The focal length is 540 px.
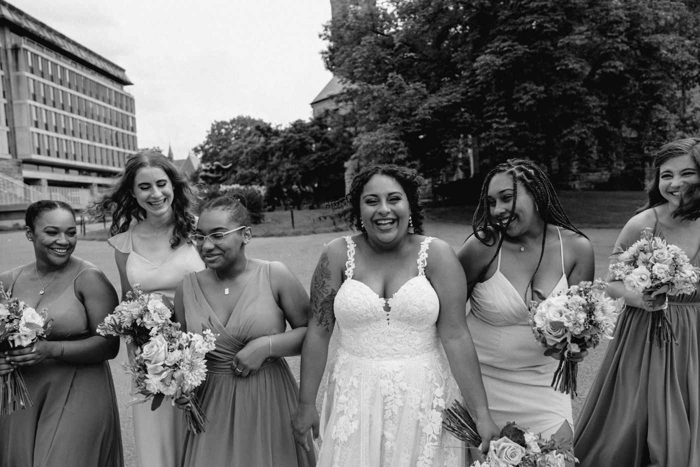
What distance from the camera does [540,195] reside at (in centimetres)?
325

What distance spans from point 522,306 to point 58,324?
279cm

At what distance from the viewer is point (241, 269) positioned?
335 centimetres

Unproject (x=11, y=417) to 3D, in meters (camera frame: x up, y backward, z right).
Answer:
(-1.11, -3.25, -2.04)

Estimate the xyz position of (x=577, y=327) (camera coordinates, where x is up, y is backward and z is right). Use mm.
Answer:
(-467, -2674, 1128)

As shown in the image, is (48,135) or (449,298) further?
(48,135)

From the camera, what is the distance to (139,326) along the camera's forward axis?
2.95m

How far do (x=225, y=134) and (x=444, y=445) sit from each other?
262 ft

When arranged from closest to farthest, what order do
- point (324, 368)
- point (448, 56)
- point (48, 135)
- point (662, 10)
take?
point (324, 368) → point (662, 10) → point (448, 56) → point (48, 135)

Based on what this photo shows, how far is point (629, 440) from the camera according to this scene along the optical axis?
11.6 ft

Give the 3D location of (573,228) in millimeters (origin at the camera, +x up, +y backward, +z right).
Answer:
(29, -3336, 1379)

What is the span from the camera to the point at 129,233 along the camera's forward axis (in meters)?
3.98

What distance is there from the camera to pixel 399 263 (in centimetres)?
309

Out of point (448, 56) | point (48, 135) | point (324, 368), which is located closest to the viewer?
point (324, 368)

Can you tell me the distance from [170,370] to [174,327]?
0.26 metres

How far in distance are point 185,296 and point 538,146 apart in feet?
68.0

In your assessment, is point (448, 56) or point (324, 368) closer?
point (324, 368)

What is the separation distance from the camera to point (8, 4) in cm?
5338

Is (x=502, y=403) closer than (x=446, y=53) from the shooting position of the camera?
Yes

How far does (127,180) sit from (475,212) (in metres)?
2.49

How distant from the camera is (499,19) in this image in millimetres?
20953

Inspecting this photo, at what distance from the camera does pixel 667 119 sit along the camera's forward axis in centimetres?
2067

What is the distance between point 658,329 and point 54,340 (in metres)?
3.77
